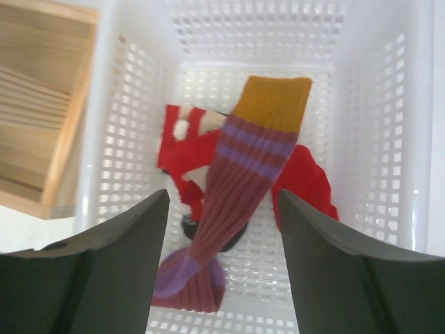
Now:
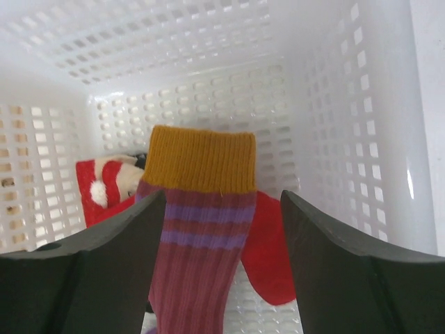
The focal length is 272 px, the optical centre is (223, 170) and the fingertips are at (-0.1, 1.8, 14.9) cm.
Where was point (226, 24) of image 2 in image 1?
[299, 34]
